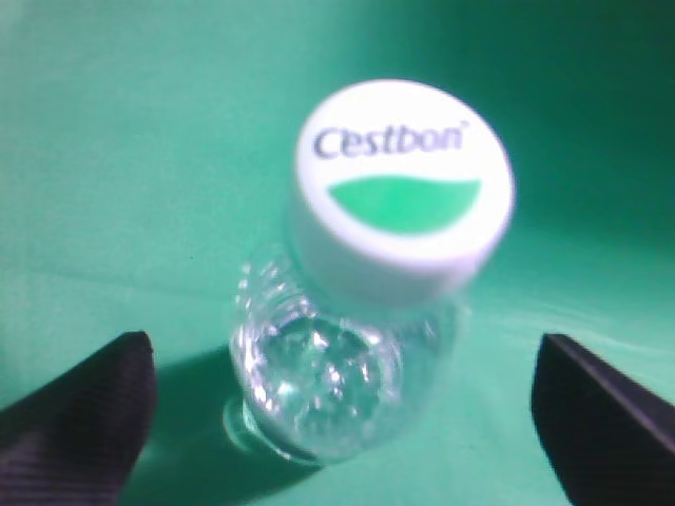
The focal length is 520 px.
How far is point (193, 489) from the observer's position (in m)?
0.208

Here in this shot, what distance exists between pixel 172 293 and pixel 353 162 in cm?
19.2

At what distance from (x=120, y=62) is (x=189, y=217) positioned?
0.364 ft

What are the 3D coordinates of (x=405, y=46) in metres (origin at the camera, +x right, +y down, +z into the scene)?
(0.044, -0.121, 0.335)

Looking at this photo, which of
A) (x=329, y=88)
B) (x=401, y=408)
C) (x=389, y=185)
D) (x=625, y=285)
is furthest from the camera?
(x=329, y=88)

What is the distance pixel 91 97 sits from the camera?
11.38 inches

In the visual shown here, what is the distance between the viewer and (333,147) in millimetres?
74

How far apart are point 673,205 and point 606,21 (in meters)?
0.152

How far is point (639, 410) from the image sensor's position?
8.6cm

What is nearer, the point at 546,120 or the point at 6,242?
the point at 6,242

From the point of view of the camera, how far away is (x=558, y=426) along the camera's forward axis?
0.108 m

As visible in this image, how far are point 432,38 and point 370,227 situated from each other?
0.307 metres

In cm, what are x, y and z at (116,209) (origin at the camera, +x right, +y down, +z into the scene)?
(-11.0, -1.3, 26.1)

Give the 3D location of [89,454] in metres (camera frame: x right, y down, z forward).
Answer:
(-0.044, 0.039, 0.093)

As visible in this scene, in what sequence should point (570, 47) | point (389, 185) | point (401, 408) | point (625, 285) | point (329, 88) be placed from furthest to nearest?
1. point (570, 47)
2. point (329, 88)
3. point (625, 285)
4. point (401, 408)
5. point (389, 185)

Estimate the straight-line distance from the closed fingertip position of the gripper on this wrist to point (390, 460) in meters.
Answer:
0.121

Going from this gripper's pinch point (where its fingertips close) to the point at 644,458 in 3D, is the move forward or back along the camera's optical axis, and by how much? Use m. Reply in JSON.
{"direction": "back", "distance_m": 0.040}

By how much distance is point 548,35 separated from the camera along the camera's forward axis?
1.170 ft

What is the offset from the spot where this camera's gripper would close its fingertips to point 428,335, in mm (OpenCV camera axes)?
(41, 16, 128)

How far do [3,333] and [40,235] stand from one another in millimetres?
48

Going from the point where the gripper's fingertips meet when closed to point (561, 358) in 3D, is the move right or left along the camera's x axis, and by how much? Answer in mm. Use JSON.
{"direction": "right", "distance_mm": 44}

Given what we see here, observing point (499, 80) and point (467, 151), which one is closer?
point (467, 151)

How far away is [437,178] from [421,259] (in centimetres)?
1.3

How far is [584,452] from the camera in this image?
9.9 cm

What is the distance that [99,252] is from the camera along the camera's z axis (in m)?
0.250

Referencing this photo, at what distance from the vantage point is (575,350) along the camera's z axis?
0.355ft
